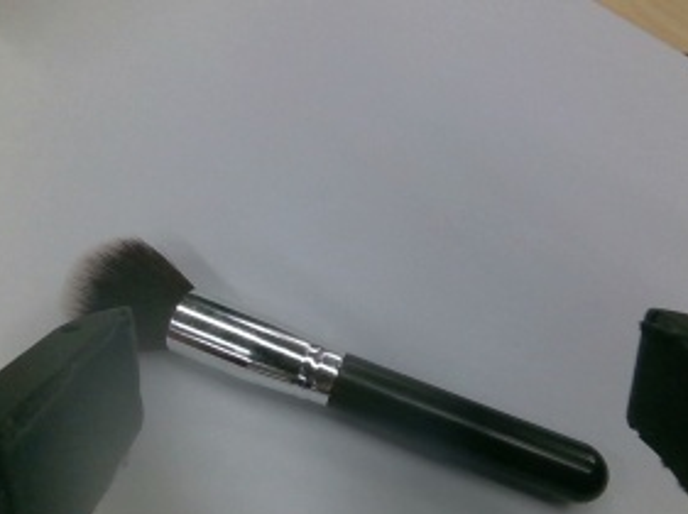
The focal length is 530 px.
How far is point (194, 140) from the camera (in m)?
0.207
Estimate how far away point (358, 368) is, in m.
0.151
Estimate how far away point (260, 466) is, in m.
0.153
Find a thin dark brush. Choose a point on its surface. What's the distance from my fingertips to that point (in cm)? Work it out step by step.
Where the fingertips would meet: pixel (379, 324), depth ≈ 11.2 cm
Thin dark brush: pixel (130, 277), depth ≈ 15.2 cm
Ahead = object depth − fingertip depth = 15.2 − 11.2 = 4.0 cm
Right of the fingertips ≈ -6.8 cm
Down from the fingertips ≈ -1.1 cm
Straight-line distance = √(ahead² + right² + down²) = √(4.0² + (-6.8)² + (-1.1)²) = 8.0 cm
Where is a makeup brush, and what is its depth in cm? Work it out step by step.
Pixel: (522, 456)
Edges: (81, 267), (588, 499)
Size in pixels = √((588 − 81)² + (499 − 267)²) = 558 px
Actual size ≈ 15.5 cm
Depth = focal length × actual size ÷ size in pixels = 530 × 15.5 ÷ 558 = 14.7 cm
